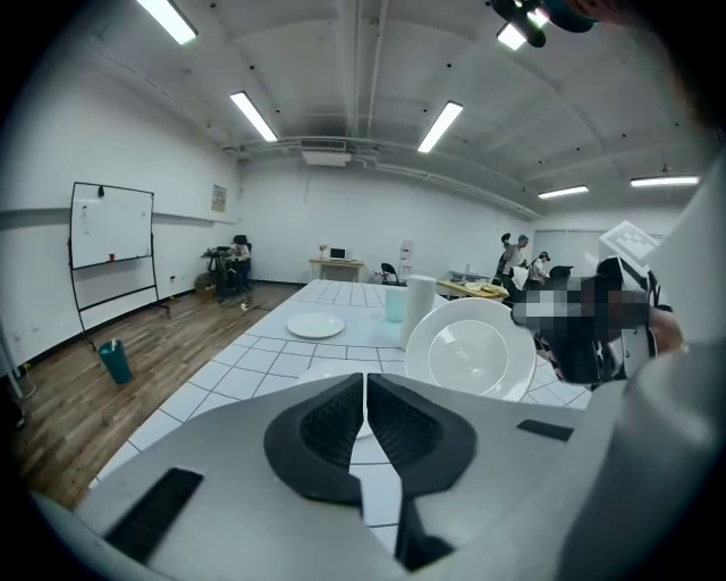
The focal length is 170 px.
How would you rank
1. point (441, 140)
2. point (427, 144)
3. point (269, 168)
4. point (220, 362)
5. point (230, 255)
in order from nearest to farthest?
point (220, 362) → point (427, 144) → point (230, 255) → point (441, 140) → point (269, 168)

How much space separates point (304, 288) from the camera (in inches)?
33.55

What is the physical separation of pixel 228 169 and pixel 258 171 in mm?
729

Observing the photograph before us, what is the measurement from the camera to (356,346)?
0.382 metres

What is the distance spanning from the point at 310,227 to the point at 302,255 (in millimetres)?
680

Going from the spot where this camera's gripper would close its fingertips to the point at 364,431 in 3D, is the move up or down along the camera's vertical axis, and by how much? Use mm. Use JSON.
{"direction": "down", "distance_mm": 125}

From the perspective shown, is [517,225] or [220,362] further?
[517,225]

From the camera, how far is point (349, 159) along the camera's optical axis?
301.4 centimetres

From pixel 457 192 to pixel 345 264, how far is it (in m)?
3.431

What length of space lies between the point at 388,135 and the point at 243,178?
359.9 cm

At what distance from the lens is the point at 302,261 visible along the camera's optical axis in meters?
3.849

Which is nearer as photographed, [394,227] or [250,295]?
[250,295]

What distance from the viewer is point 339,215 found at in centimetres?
368.6

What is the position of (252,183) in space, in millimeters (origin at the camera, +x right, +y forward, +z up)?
(-2733, 3377, 2595)

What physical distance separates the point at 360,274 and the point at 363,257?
1.317ft

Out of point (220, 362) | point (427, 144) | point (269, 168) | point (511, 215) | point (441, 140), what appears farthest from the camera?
point (511, 215)

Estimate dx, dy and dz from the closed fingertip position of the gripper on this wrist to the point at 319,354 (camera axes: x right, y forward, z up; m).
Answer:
(-0.100, 0.226, -0.083)

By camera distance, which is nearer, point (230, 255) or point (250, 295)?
point (230, 255)

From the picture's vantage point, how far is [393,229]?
3.784 metres

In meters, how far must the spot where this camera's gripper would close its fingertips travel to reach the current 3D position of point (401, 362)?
0.256

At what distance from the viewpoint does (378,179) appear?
3565 millimetres

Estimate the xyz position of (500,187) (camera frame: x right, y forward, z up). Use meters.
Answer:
(3.670, 3.468, 2.713)

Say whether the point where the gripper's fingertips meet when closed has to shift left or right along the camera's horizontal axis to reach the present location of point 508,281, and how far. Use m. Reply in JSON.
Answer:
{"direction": "right", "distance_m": 2.347}

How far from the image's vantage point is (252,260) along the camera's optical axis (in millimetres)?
3748

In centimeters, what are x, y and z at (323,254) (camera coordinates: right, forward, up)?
(-79.3, 331.4, 67.7)

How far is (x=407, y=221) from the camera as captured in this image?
3761mm

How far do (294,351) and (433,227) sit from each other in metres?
4.232
